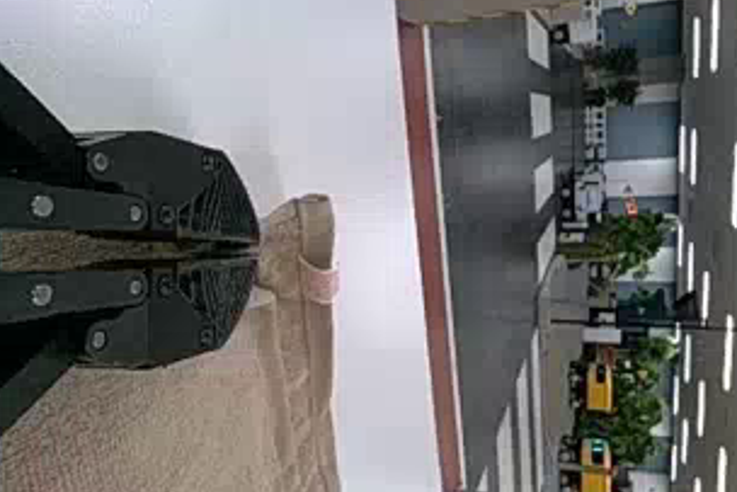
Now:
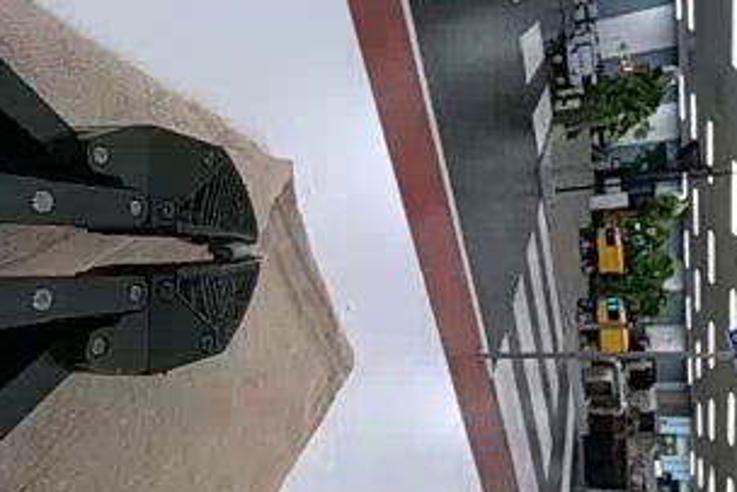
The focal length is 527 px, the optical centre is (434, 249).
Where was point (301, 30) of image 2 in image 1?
[370, 239]
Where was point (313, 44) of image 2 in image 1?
[379, 252]
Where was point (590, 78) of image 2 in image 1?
[595, 215]
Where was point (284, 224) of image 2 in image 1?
[324, 471]
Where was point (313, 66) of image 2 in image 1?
[375, 275]
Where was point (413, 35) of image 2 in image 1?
[436, 160]
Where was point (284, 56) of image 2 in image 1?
[351, 272]
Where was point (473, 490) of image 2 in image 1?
out of view
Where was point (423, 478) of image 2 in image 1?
out of view
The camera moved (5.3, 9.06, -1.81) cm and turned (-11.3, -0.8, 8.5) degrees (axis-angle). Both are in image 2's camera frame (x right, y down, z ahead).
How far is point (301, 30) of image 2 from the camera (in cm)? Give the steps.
In image 1: (370, 239)
Lens distortion: small
Without the rotation = (370, 239) rotated by (11.3, 0.8, -8.5) degrees = (368, 143)
Parallax in y = 143 − 30 = 113 px
Pixels from centre = 143 − 249 = -106 px
Depth = (focal length × move down − pixels from centre × move ahead) ÷ parallax = (527 × 9.06 − (-106) × (-1.81)) ÷ 113 = (4774.62 − 191.86) ÷ 113 = 4582.76 ÷ 113 = 40.6 cm
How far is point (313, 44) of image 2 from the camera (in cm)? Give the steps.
In image 1: (379, 252)
Lens distortion: small
Without the rotation = (379, 252) rotated by (11.3, 0.8, -8.5) degrees = (379, 155)
Parallax in y = 155 − 44 = 111 px
Pixels from centre = 155 − 249 = -94 px
Depth = (focal length × move down − pixels from centre × move ahead) ÷ parallax = (527 × 9.06 − (-94) × (-1.81)) ÷ 111 = (4774.62 − 170.14) ÷ 111 = 4604.48 ÷ 111 = 41.5 cm
